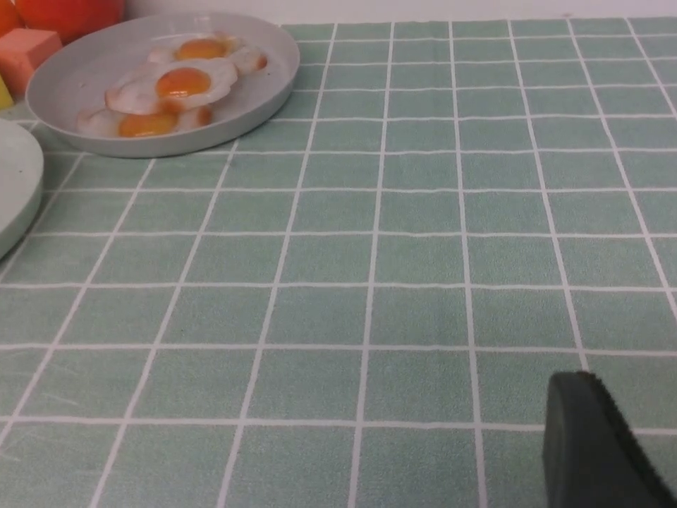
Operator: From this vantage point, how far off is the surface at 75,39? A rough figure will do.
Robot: 52 cm
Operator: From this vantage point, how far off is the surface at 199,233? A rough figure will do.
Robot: 36 cm
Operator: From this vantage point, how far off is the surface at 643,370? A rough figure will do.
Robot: 27 cm
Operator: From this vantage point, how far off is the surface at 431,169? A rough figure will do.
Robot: 39 cm
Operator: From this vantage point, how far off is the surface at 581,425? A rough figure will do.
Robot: 9 cm
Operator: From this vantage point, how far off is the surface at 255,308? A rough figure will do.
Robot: 32 cm
